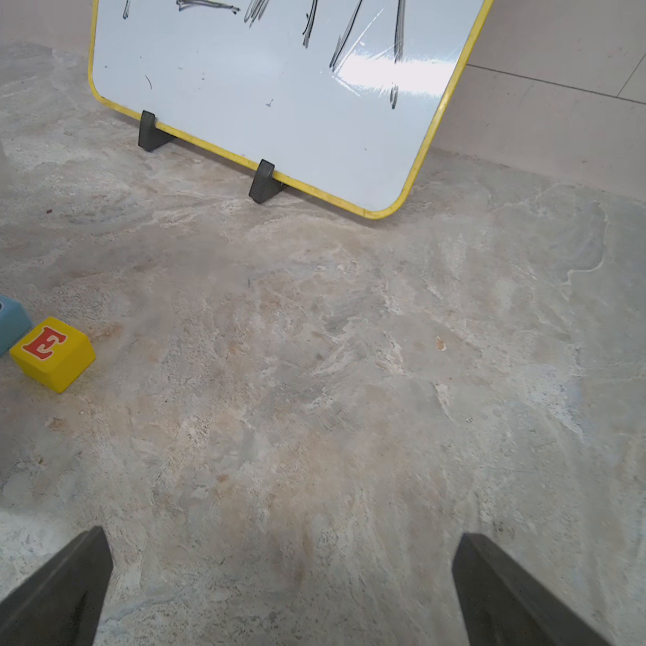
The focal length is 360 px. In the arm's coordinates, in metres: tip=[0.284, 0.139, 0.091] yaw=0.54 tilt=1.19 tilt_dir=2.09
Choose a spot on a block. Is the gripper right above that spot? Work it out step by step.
Block: pixel (53, 353)
Going straight down, the gripper lands at: (267, 605)
Offset right in the picture ≈ -0.123 m
Offset up in the picture ≈ 0.103 m
Picture right, in the arm's axes = (cos(yaw), sin(yaw)) = (cos(0.54), sin(0.54)) = (0.858, 0.514)
Picture up, in the arm's axes = (-sin(yaw), cos(yaw)) = (-0.514, 0.858)
Move = offset right × picture right + offset up × picture up = -0.123 × (0.858, 0.514) + 0.103 × (-0.514, 0.858) = (-0.158, 0.025) m
Target = tip + move = (0.284, 0.139) + (-0.158, 0.025) = (0.126, 0.164) m
Distance to move = √((-0.158)² + 0.025²) = 0.160 m
Lined up (within 0.02 m)? 0.160 ≥ 0.02, so no
